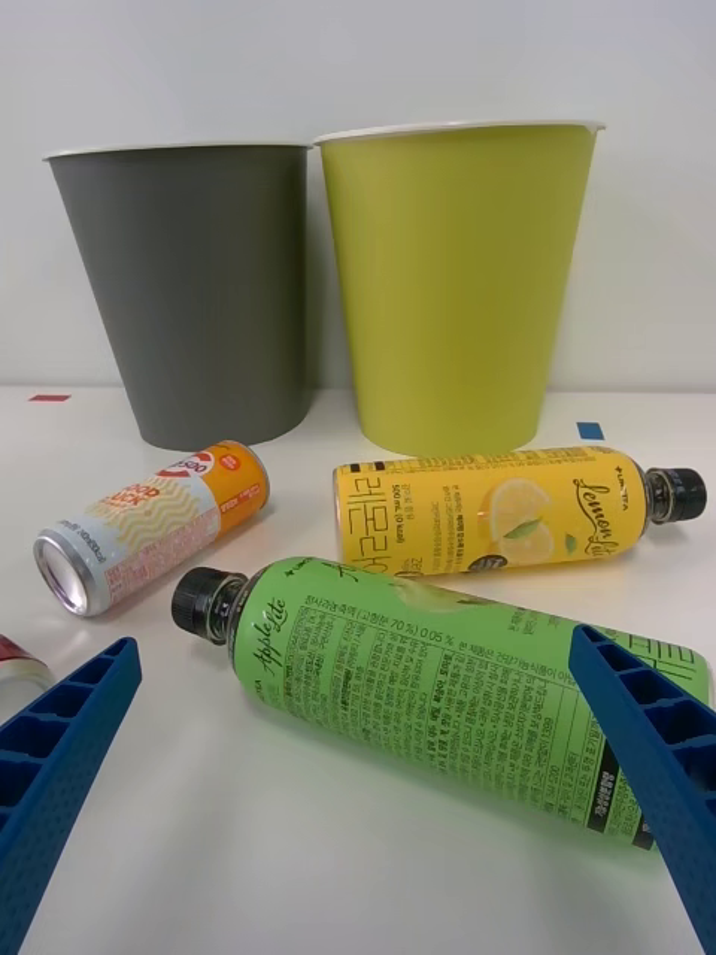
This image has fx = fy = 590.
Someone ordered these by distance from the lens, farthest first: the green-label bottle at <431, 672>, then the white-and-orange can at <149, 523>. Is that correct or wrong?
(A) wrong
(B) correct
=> A
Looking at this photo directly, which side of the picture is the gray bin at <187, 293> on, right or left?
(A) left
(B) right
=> A
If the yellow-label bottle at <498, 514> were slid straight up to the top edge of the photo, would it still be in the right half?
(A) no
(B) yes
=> B
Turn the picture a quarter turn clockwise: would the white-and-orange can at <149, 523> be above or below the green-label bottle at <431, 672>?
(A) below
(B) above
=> B
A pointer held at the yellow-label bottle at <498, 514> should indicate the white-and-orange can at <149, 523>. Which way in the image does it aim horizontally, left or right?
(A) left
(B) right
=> A
